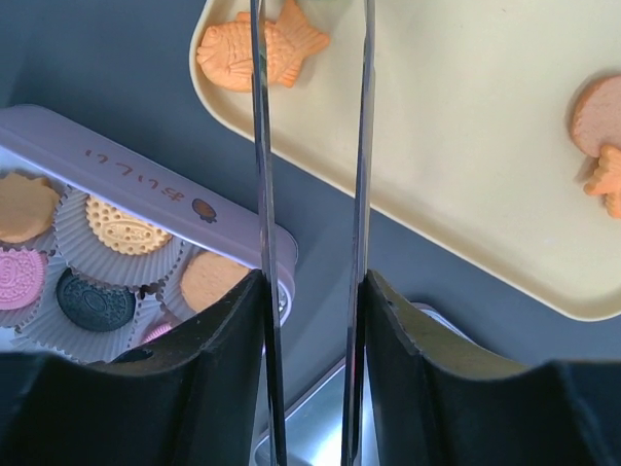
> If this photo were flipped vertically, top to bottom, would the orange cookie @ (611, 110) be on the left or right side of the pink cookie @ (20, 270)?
right
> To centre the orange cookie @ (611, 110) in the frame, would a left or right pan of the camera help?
right
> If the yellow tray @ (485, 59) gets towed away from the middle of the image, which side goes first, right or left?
right
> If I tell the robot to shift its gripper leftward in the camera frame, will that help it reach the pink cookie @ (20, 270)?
yes
